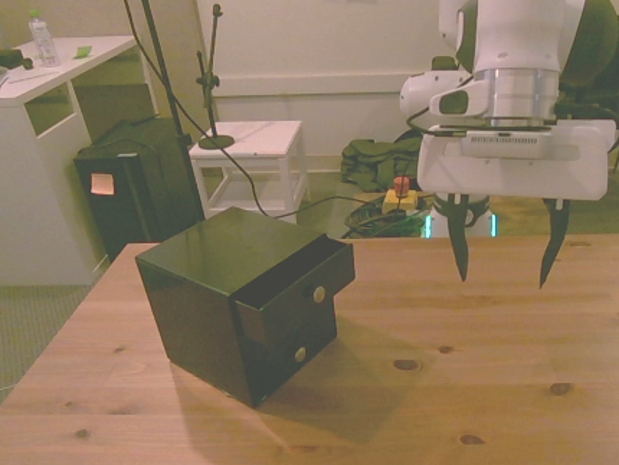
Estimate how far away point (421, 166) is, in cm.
61.8
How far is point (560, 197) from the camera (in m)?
0.587
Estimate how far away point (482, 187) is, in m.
0.604
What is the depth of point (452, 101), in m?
0.580
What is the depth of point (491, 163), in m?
0.595
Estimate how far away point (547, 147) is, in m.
0.576
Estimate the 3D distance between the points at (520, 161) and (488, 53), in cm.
11.2
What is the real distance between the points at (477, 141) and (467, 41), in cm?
11.1
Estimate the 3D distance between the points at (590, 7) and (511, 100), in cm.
16.8
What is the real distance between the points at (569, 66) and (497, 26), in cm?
13.3
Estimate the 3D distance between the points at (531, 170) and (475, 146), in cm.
6.5
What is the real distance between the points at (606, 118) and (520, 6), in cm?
13.9
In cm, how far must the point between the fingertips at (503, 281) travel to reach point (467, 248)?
5.6
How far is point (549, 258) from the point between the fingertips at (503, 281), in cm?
5.9
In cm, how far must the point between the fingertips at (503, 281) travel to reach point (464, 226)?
7.7
